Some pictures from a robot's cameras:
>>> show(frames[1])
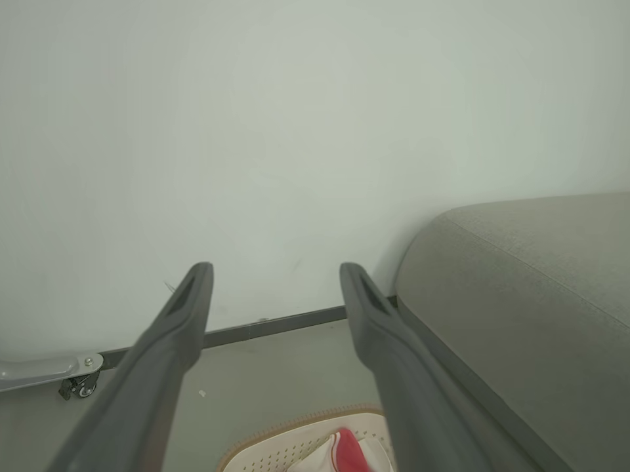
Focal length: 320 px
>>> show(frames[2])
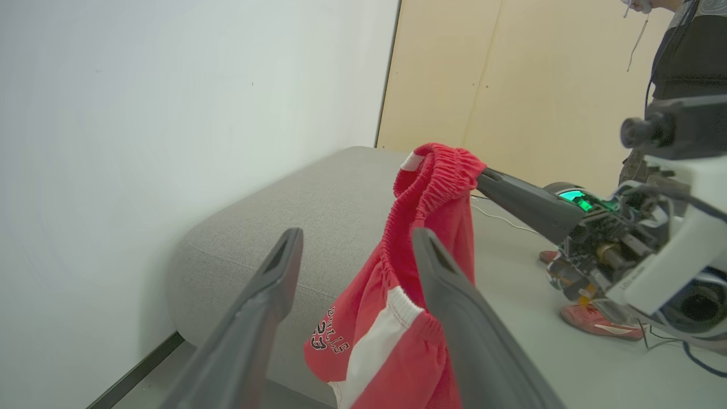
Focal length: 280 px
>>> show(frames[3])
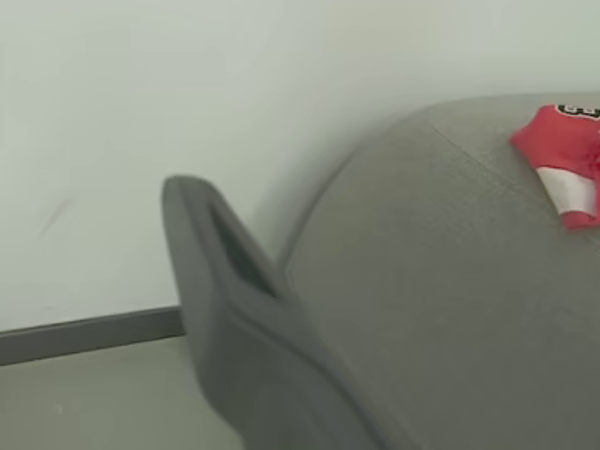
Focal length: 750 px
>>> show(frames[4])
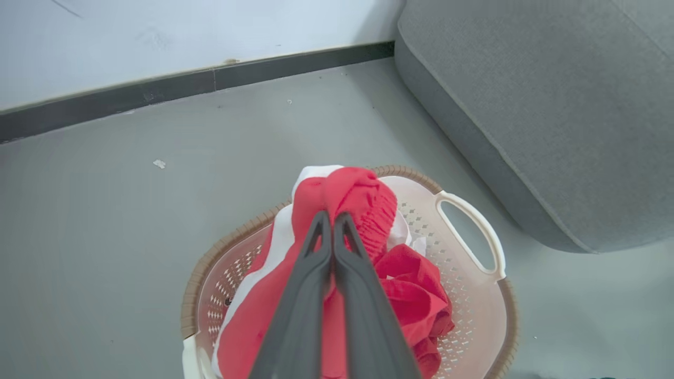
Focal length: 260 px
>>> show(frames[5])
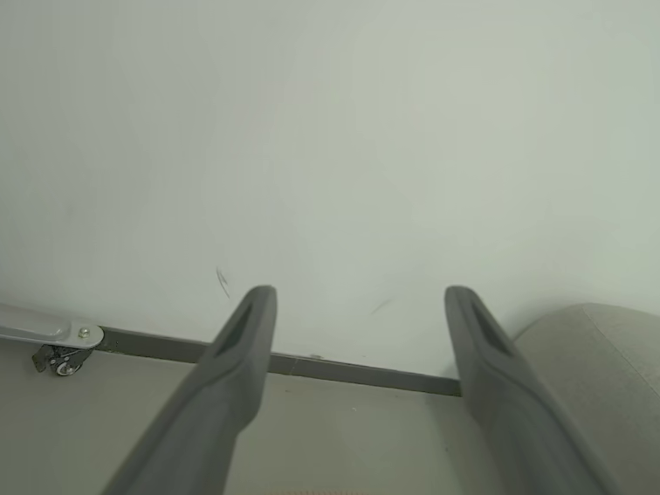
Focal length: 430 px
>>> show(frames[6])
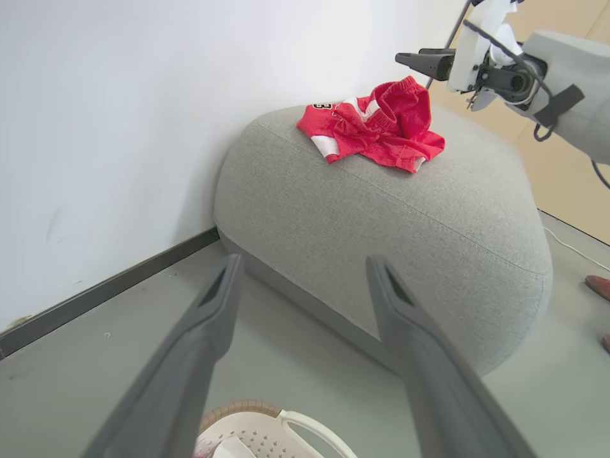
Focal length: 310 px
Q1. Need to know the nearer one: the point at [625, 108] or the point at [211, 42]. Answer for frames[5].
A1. The point at [211, 42].

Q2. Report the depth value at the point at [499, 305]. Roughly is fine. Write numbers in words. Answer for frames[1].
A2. Fifty-eight centimetres.

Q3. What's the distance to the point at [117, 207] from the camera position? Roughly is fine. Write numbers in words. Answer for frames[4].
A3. Thirty-four centimetres.

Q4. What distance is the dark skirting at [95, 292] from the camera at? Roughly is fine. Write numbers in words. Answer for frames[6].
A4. Fifty-three centimetres.

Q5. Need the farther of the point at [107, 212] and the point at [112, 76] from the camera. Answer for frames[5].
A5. The point at [107, 212].

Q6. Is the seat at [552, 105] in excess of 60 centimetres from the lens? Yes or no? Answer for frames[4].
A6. No.

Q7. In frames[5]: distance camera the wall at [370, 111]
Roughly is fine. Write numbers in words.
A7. Fifty-four centimetres.

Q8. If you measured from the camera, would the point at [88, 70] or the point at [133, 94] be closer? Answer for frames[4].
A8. The point at [88, 70].

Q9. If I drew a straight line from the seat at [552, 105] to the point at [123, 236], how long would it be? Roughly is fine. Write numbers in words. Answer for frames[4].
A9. Sixty-one centimetres.

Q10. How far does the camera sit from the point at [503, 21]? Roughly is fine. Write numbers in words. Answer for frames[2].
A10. One hundred fifty-six centimetres.

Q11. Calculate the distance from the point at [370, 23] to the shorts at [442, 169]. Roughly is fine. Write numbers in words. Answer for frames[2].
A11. One hundred thirty-nine centimetres.

